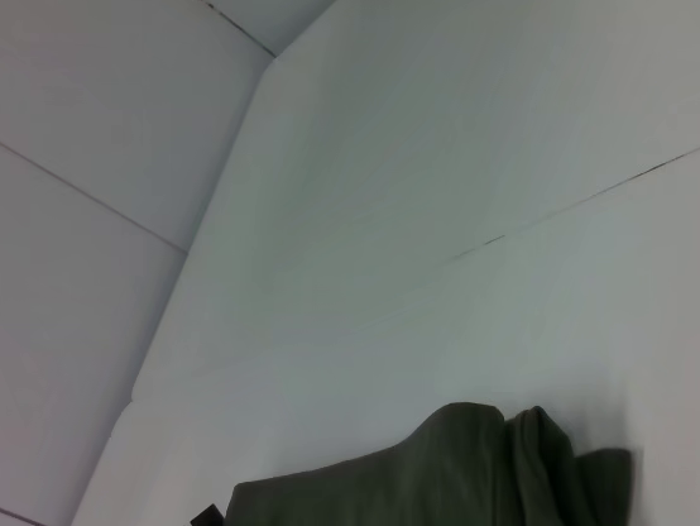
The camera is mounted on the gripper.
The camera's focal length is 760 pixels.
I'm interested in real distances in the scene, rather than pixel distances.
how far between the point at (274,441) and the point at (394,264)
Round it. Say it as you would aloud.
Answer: sixteen centimetres
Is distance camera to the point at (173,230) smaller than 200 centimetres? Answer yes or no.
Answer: yes
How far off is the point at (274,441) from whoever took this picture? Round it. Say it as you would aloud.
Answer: fifty-seven centimetres
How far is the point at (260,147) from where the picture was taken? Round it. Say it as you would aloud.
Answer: one hundred two centimetres
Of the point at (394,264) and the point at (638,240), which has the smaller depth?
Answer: the point at (638,240)
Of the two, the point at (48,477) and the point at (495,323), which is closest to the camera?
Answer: the point at (495,323)
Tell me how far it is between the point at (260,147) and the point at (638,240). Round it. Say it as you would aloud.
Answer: seventy centimetres
